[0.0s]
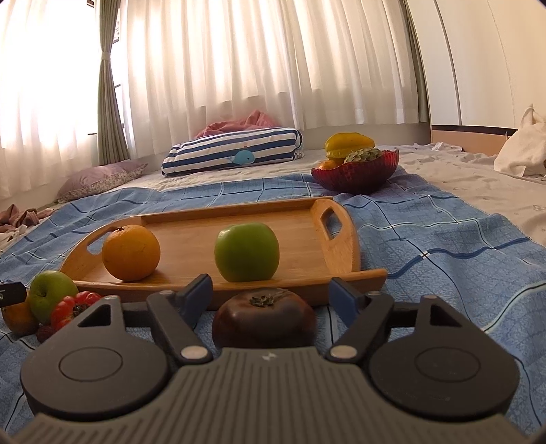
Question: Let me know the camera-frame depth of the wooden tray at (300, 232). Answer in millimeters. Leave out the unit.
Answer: 334

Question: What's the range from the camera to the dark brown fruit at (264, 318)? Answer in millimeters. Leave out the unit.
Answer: 110

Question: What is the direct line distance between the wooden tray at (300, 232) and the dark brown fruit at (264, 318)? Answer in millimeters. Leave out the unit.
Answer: 229

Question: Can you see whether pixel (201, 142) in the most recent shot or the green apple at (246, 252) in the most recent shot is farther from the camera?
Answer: pixel (201, 142) in the most recent shot

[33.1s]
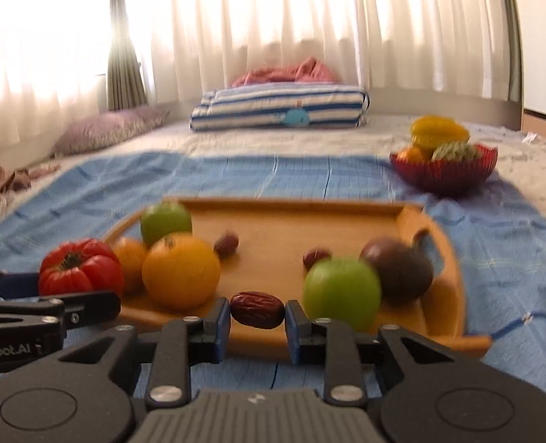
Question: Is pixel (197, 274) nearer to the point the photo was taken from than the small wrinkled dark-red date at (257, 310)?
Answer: No

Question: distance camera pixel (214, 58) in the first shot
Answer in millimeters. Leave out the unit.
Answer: 1481

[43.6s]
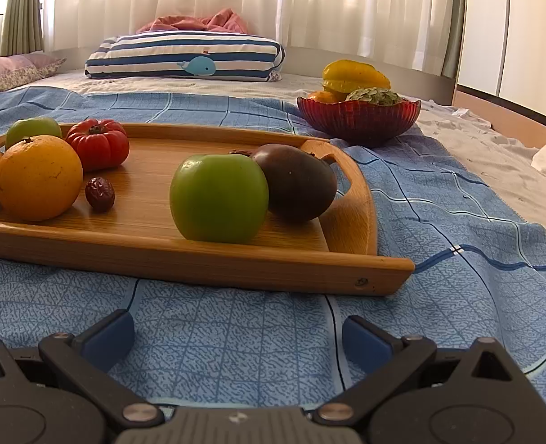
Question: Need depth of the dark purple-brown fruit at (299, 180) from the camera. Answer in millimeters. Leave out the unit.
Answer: 209

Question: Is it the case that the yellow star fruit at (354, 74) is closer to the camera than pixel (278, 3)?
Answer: Yes

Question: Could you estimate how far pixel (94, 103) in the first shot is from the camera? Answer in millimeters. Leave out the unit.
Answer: 1401

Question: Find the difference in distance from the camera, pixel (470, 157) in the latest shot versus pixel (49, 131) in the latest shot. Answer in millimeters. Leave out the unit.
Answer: 305

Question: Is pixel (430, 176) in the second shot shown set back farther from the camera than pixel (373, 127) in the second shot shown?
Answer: No

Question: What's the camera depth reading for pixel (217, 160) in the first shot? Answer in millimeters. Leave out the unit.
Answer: 1169

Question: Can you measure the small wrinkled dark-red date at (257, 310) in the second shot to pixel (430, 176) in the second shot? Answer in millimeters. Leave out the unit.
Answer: 444

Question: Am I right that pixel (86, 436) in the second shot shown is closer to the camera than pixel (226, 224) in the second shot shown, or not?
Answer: Yes

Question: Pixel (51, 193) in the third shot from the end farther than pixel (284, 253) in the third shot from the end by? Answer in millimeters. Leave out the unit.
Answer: 840

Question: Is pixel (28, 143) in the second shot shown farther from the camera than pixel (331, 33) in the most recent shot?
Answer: No

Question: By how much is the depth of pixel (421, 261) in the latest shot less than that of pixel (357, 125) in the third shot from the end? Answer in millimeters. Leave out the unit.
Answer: 1344

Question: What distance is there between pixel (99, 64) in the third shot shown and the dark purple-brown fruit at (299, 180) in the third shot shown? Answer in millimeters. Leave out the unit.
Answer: 1157

